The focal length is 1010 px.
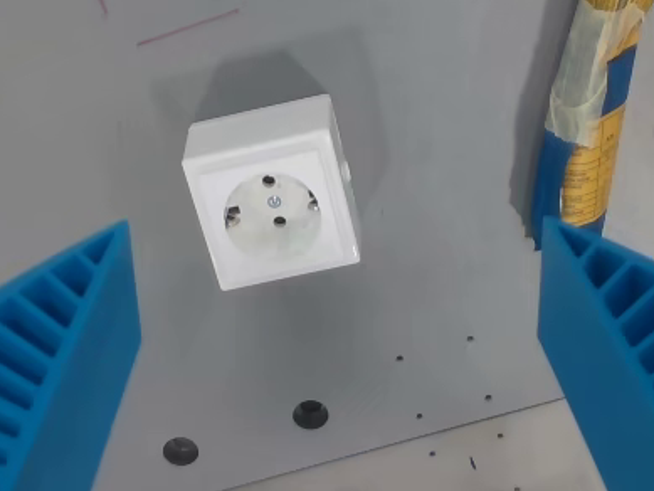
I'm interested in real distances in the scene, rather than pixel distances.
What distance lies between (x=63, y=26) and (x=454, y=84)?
16.9 centimetres

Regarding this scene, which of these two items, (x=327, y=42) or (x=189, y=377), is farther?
(x=189, y=377)

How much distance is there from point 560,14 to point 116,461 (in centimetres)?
30.9

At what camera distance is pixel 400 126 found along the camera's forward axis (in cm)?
45.1

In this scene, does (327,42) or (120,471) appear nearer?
(327,42)

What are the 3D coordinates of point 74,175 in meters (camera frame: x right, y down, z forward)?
(-0.113, -0.031, 0.459)

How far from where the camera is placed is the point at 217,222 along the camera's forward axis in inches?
16.45

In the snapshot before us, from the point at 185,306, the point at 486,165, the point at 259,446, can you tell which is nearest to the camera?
the point at 486,165

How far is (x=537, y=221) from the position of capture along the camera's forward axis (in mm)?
443

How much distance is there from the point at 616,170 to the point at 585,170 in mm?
44

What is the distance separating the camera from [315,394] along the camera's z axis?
0.511 meters

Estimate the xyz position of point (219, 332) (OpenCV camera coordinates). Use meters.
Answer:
(-0.052, 0.042, 0.495)

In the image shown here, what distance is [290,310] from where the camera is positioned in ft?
1.610

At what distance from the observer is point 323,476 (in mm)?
534

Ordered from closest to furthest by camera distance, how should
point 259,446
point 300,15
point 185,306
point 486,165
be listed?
point 300,15
point 486,165
point 185,306
point 259,446

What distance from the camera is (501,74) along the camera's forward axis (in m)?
0.441

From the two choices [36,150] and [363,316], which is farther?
[363,316]

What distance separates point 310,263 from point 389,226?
61mm

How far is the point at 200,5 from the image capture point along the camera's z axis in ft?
1.398

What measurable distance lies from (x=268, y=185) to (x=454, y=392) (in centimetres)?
15.9

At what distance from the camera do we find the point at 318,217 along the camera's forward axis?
1.371ft

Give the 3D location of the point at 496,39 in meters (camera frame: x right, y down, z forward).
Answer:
(0.073, -0.088, 0.434)
